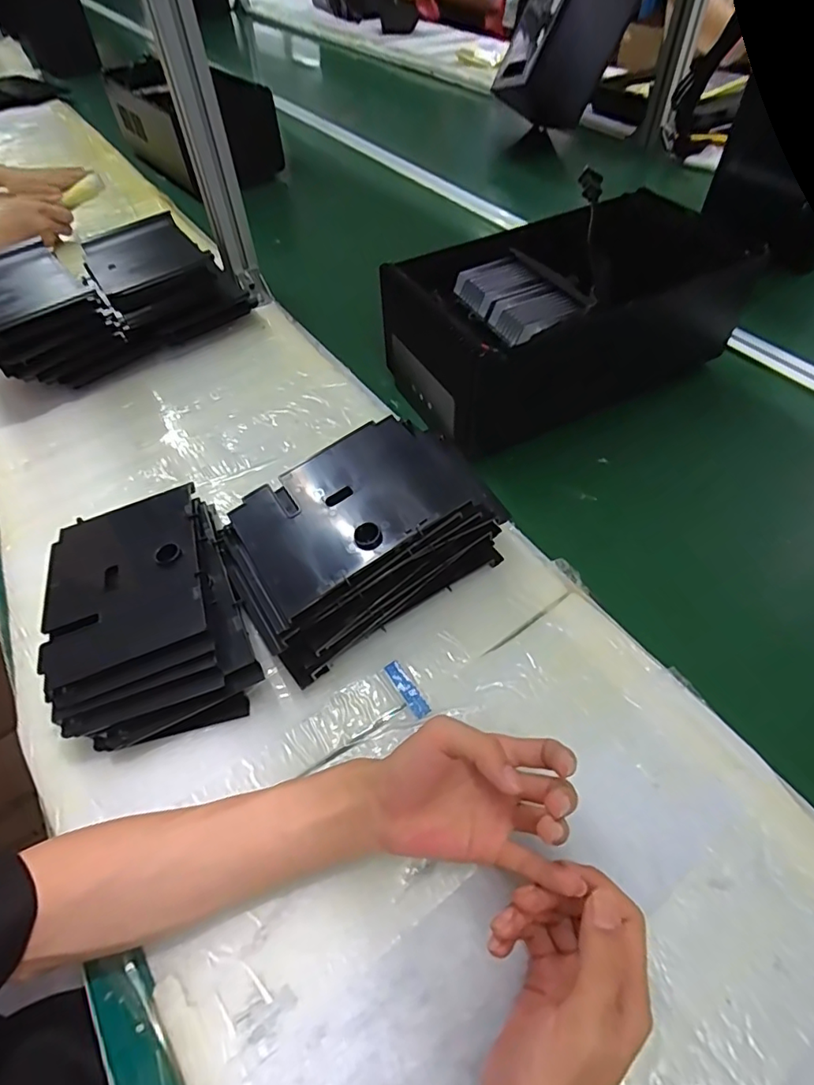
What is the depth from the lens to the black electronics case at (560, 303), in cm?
59.2
